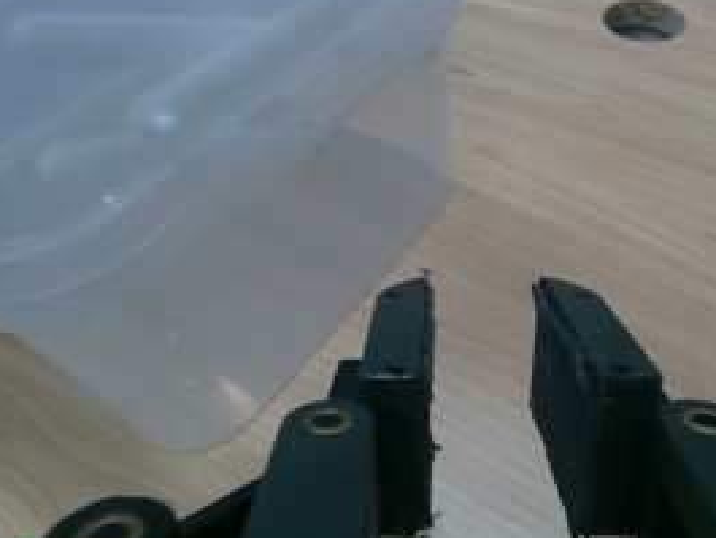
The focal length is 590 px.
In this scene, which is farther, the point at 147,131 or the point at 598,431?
the point at 147,131

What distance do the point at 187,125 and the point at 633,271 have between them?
0.18m

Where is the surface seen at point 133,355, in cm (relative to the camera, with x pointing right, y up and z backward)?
(-6.0, -2.4, -16.9)

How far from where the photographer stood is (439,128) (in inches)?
9.42

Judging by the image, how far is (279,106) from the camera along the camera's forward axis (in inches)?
6.12

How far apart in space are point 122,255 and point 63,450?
0.12 m

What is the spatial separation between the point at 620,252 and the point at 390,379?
19.8cm

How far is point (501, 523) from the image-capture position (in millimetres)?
182

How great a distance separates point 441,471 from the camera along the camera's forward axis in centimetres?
19.6

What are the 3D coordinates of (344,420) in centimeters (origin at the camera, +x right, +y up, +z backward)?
(-0.1, -1.9, -7.3)

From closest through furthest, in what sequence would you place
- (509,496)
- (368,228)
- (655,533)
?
(655,533), (509,496), (368,228)

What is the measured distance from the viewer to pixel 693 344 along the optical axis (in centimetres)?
20.9

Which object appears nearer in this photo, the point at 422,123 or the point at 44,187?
the point at 44,187

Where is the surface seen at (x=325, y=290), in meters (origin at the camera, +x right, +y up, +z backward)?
(-0.011, -0.008, -0.222)

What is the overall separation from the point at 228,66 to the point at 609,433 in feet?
0.39

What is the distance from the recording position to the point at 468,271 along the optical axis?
24.7 cm

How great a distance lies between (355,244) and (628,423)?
0.527ft

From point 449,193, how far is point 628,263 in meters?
0.09

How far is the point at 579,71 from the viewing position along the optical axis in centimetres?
32.4

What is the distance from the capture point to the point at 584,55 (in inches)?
13.13

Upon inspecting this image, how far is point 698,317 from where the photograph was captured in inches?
8.49

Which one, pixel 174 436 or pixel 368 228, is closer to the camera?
pixel 174 436

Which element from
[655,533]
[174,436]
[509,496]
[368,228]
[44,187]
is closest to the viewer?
[655,533]
